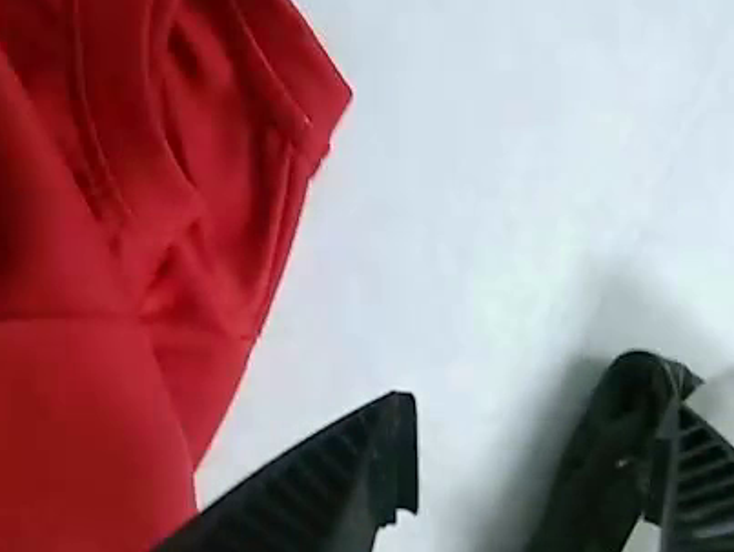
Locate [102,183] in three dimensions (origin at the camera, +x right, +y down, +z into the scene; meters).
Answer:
(-0.061, -0.022, 0.202)

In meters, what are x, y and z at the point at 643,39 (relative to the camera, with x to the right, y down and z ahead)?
(0.090, -0.077, 0.262)

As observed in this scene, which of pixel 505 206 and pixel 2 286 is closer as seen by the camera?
pixel 2 286

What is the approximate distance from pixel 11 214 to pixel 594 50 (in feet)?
0.57

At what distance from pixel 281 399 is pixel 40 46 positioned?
0.10 metres

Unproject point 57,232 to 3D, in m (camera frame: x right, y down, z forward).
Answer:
(-0.067, -0.009, 0.191)

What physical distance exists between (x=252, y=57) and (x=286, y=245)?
0.05 meters

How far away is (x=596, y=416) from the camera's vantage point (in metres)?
0.24

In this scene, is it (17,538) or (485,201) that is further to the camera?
(485,201)

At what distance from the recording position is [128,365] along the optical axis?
19.6 centimetres

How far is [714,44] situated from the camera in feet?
0.88

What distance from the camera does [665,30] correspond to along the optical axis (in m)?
0.26

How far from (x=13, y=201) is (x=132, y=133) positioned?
0.03 meters

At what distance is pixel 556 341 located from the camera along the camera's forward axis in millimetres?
249

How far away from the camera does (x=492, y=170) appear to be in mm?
246

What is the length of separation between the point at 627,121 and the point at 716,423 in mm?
102

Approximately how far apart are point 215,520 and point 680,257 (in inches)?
8.01

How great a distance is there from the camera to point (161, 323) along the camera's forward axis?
212mm

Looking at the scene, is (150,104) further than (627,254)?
No

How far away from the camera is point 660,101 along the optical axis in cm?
26.3

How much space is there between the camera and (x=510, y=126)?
0.25 metres
